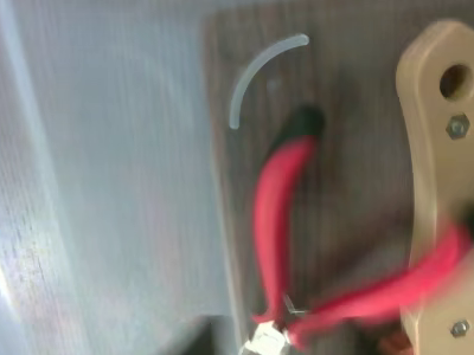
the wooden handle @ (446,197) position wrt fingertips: 50mm right; 22mm up; 34mm forward.
